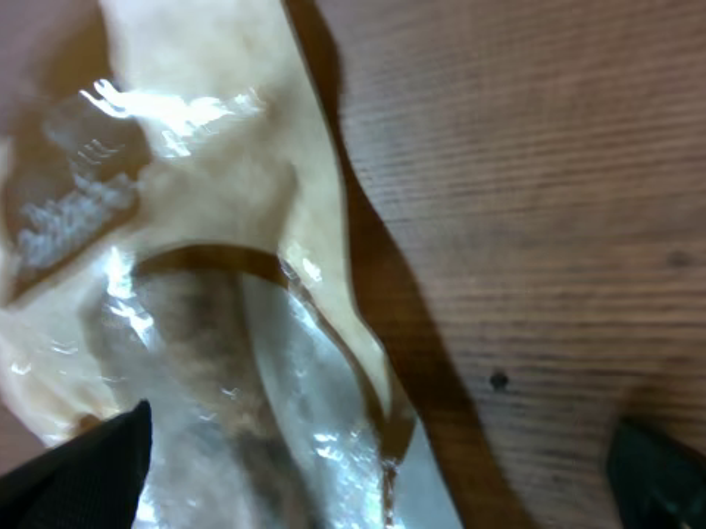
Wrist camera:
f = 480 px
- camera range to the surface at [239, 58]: 124mm
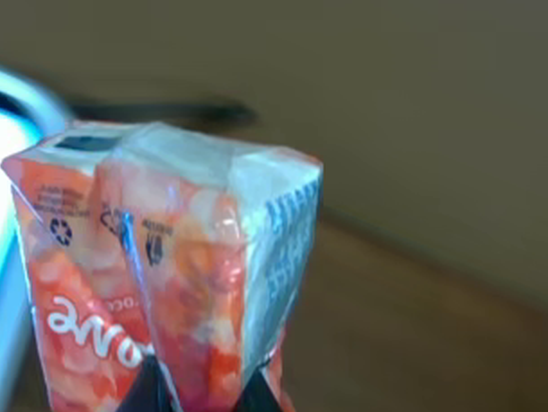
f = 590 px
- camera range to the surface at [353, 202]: 343mm
